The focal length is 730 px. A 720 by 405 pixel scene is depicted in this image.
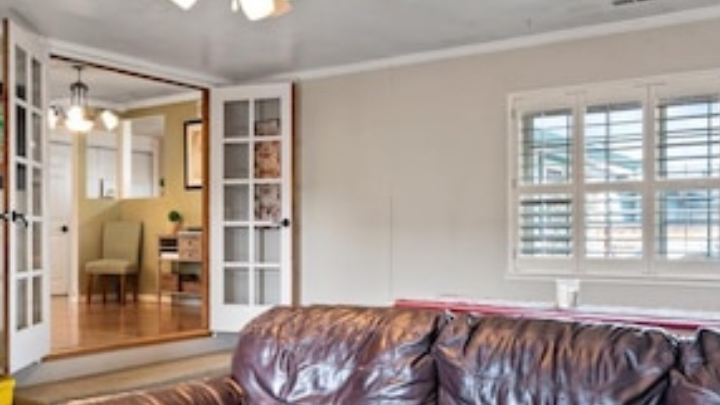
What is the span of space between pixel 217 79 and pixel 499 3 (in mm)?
2948

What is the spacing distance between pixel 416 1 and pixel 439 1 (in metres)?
0.13

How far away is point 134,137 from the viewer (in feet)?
31.2

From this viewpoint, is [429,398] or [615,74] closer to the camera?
[429,398]

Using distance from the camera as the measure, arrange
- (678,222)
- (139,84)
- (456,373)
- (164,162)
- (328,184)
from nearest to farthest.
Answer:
(456,373) < (678,222) < (328,184) < (139,84) < (164,162)

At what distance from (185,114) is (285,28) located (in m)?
3.79

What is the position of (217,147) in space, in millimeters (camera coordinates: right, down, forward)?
(-1249, -473, 6607)

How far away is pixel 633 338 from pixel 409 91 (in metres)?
4.01

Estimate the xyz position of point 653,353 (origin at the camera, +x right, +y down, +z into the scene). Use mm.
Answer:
(770, 397, 1876)

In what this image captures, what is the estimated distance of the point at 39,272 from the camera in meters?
4.91

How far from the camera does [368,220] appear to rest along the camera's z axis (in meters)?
5.94

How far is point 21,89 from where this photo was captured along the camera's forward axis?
15.5 feet

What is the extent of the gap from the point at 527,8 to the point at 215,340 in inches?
148

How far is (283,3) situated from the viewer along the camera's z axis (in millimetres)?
3257

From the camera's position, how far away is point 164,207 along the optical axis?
29.6ft

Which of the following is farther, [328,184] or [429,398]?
[328,184]

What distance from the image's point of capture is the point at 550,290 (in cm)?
503

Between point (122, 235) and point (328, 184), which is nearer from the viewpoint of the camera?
point (328, 184)

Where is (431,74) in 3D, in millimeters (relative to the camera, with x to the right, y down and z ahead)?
(550, -955, 5645)

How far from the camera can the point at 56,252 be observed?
9.21m

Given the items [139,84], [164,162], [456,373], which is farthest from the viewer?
[164,162]

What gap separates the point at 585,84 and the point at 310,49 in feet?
6.54

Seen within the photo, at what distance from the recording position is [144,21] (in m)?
4.86
